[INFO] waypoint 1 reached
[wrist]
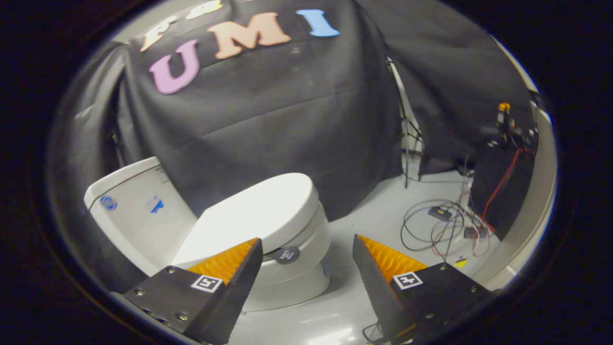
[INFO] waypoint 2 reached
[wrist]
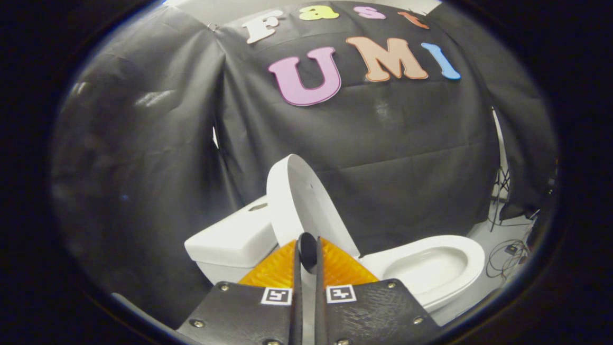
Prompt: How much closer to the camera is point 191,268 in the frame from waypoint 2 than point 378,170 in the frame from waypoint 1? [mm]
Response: 563 mm.

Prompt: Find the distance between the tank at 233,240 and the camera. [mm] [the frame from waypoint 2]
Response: 186 mm.

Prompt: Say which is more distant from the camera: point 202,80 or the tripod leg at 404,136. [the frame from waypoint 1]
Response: The tripod leg at 404,136.

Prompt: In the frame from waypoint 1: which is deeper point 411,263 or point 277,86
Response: Point 277,86.

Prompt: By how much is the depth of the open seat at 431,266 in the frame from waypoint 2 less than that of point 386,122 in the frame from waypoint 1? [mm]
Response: 525 mm.

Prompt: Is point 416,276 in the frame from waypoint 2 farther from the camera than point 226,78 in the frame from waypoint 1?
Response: No.

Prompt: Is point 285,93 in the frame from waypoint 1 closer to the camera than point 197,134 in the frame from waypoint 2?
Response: No.

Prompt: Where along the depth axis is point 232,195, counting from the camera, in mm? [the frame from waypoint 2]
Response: 584 mm.

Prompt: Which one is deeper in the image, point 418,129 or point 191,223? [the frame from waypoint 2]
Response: Point 418,129.

